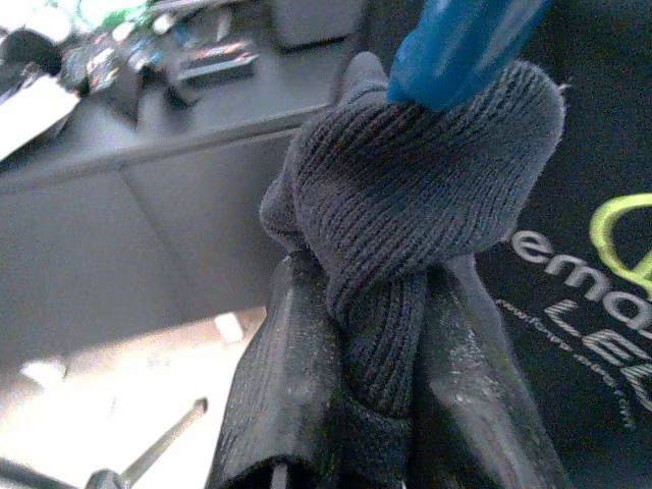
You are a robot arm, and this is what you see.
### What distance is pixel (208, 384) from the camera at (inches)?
About 32.7 inches

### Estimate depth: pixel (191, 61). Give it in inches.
About 20.3 inches

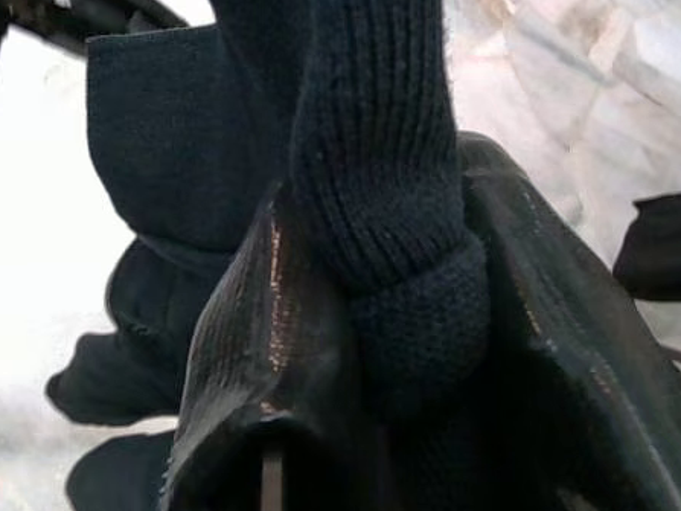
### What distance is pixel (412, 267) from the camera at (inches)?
About 2.4 inches

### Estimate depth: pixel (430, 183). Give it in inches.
About 2.4 inches

